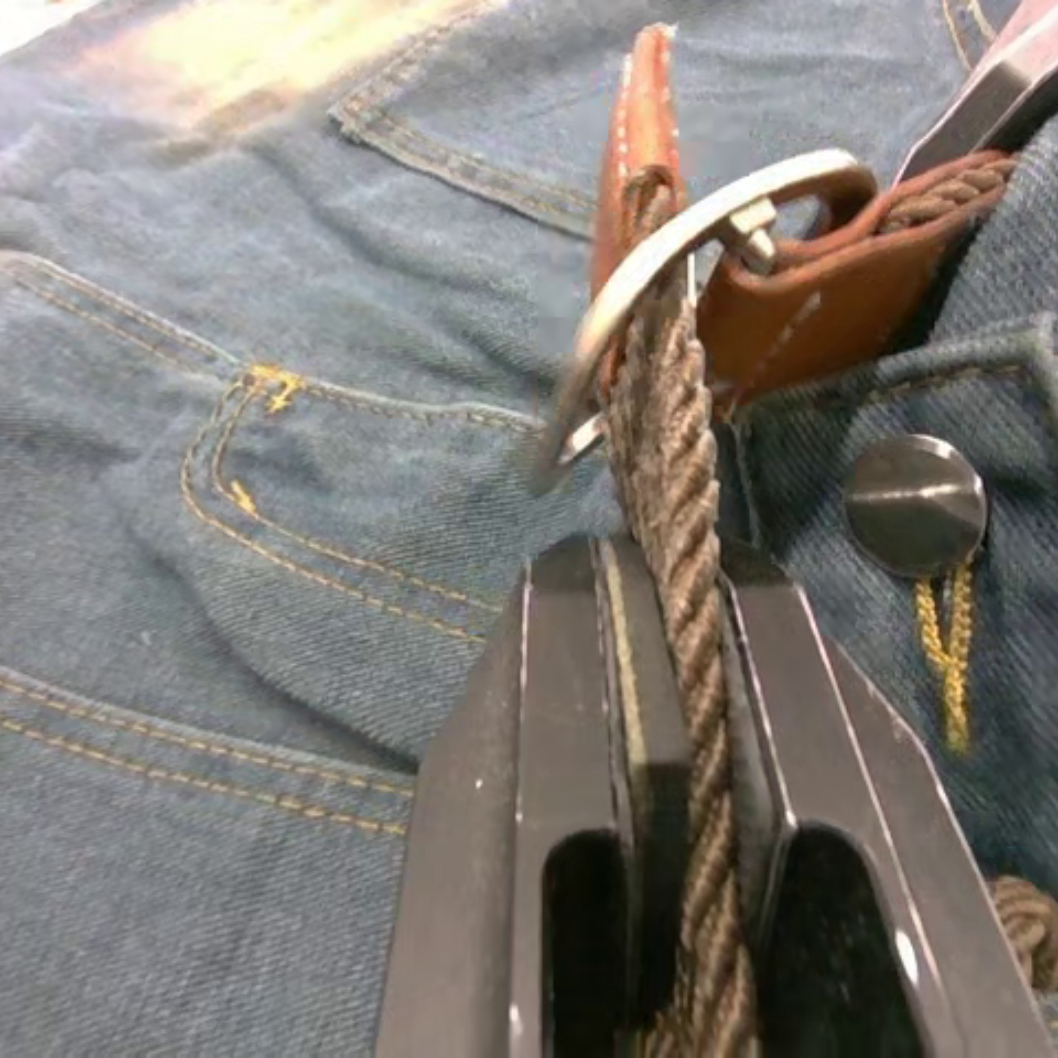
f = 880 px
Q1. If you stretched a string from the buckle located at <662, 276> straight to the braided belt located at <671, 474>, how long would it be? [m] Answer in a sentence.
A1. distance from the buckle located at <662, 276> to the braided belt located at <671, 474> is roughly 0.019 m

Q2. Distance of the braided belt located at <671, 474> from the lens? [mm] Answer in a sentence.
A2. The braided belt located at <671, 474> appears at a camera distance of 74 mm.

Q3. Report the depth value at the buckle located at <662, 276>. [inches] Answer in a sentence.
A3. The distance between the lens and the buckle located at <662, 276> is 3.2 in.

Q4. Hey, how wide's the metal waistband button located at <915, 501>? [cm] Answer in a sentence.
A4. The width across the metal waistband button located at <915, 501> works out to 1.5 cm.

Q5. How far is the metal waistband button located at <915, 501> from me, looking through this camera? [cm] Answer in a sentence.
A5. The metal waistband button located at <915, 501> lies at roughly 9.5 cm from the camera.

